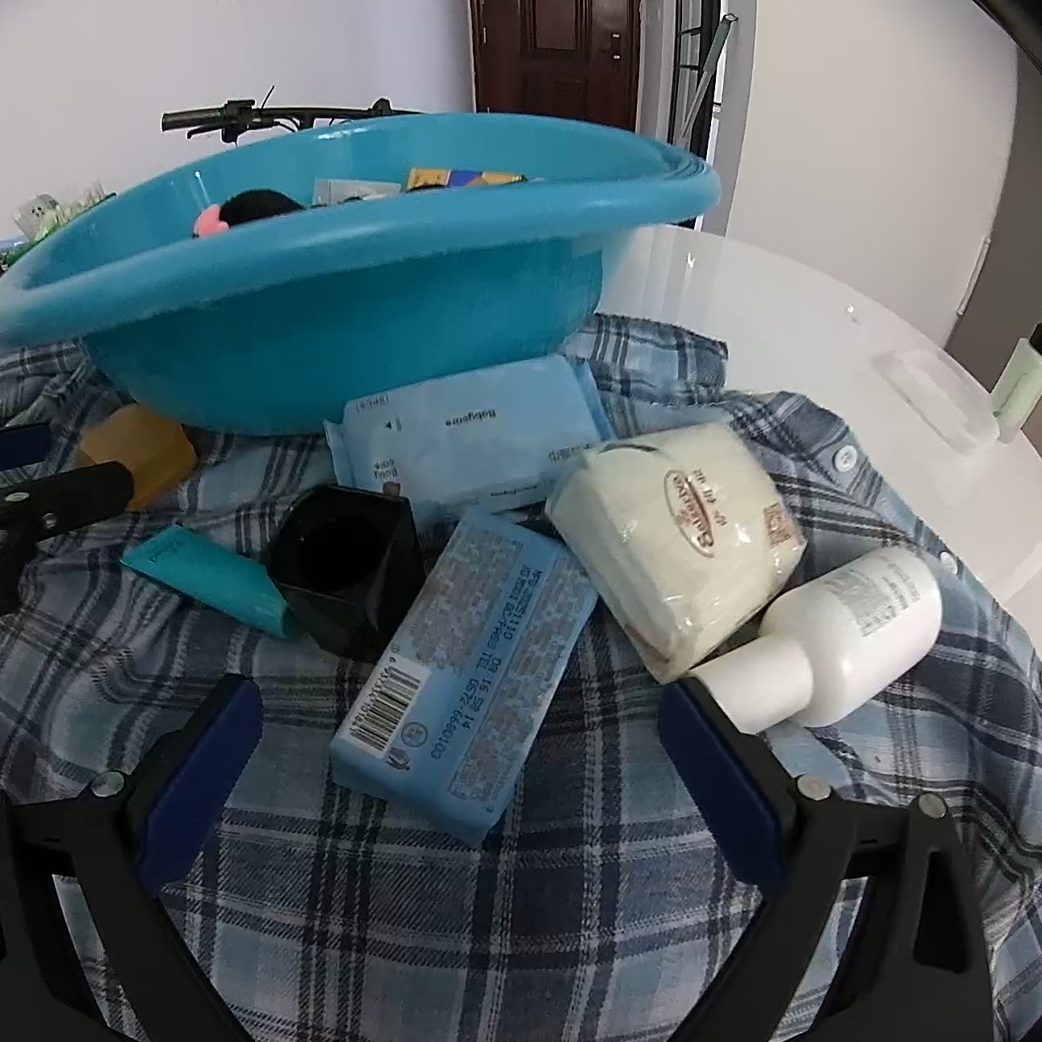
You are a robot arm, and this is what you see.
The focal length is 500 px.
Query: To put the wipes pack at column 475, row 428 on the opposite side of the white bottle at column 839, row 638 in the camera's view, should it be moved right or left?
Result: right
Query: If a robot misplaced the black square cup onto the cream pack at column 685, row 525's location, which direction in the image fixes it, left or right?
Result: left
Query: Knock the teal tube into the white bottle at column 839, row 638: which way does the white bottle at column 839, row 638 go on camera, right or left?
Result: right
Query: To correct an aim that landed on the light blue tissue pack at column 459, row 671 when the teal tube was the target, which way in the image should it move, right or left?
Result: left
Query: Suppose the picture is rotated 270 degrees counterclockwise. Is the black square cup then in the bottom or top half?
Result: top
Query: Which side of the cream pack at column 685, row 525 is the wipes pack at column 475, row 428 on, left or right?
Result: left
